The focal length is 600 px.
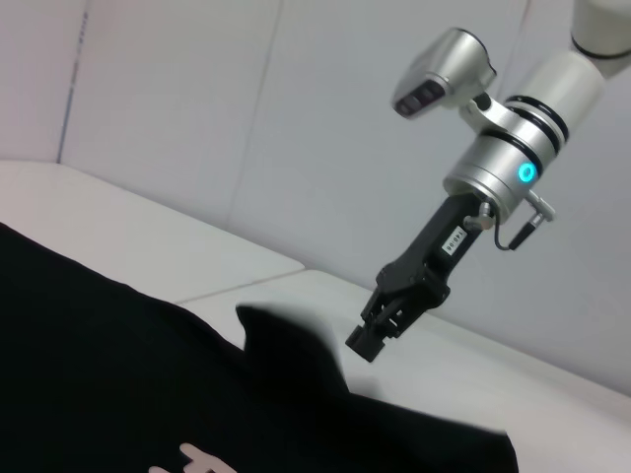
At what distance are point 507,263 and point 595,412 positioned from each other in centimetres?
21.4

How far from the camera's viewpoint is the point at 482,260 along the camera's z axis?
0.81 meters

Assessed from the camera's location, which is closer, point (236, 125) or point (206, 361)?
point (206, 361)

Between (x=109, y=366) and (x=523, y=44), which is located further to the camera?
(x=523, y=44)

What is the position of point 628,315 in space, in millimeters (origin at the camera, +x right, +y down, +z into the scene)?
(397, 95, 753)

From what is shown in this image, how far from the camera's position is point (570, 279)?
0.77 meters

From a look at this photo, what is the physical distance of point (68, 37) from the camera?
39.53 inches

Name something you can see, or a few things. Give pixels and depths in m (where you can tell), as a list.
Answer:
- shirt [281, 341]
- white wall [247, 149]: 0.943 m

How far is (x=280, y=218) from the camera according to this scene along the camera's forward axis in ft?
3.07

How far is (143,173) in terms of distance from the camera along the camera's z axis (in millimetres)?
1030

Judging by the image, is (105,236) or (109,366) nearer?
(109,366)

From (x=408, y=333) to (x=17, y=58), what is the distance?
0.74m

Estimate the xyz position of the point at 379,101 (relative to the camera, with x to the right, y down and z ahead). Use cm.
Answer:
(9.9, -19.6, 84.9)

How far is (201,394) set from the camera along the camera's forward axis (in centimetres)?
45.7

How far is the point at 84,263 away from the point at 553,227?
1.882 feet

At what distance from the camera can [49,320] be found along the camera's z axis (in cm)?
51.8

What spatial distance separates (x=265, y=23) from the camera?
904 mm

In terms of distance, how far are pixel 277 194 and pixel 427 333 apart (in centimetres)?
32.2
